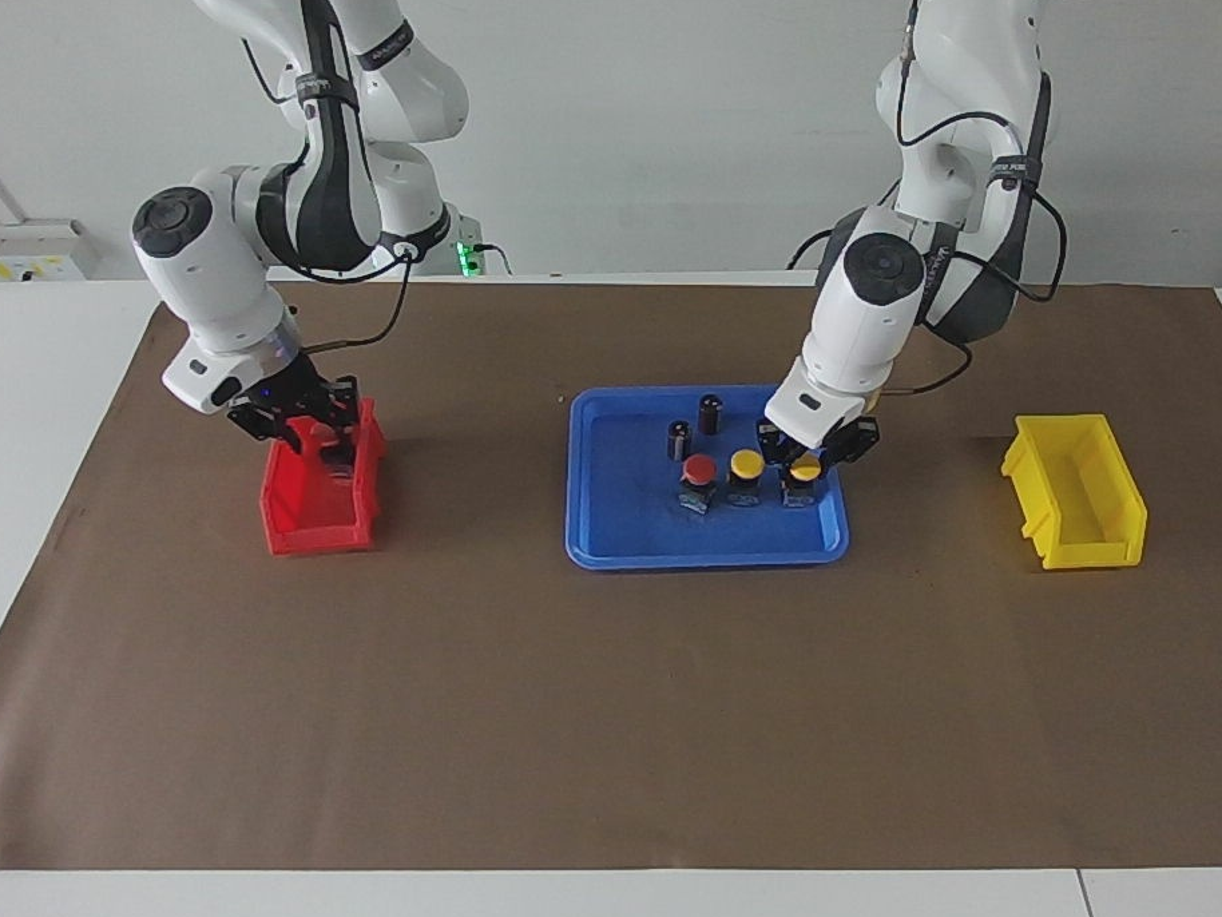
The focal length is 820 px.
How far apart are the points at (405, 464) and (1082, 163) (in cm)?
164.1
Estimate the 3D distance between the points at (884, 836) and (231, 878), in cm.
62.2
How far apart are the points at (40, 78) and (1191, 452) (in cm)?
210.3
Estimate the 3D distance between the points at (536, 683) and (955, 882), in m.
0.46
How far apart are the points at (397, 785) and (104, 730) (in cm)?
31.4
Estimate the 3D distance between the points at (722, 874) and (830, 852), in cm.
10.7
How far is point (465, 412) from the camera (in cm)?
109.8
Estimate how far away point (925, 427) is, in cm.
109.3
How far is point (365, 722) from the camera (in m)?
0.86
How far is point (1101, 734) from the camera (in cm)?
86.0
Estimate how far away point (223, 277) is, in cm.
71.3
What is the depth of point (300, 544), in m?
0.95
